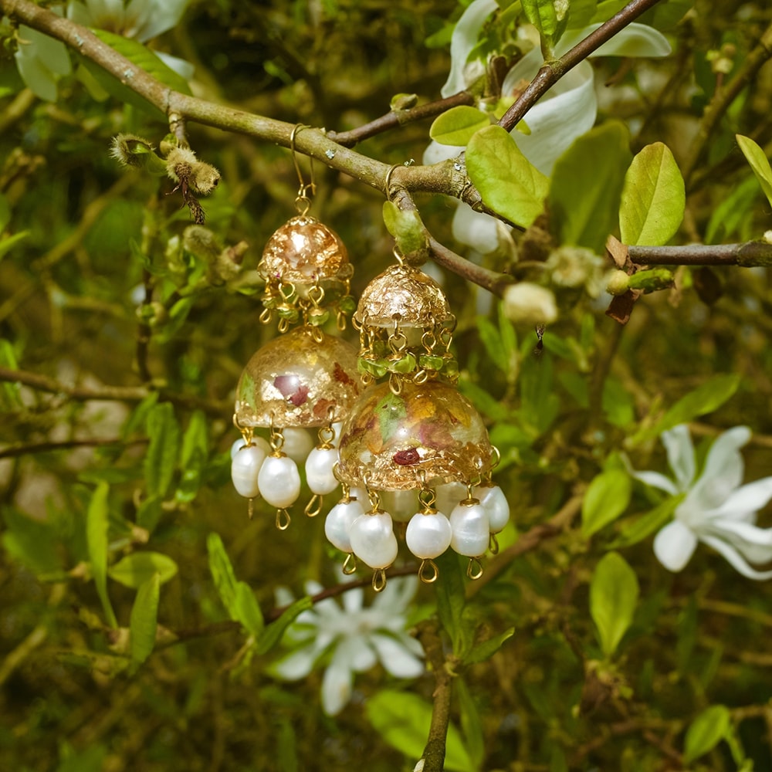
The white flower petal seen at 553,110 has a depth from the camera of 0.233 m.
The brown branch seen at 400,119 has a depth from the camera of 0.234 m.
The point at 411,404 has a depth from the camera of 0.213 m.
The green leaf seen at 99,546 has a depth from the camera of 0.279 m.
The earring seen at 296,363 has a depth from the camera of 0.235 m.
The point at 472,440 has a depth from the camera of 0.216 m.
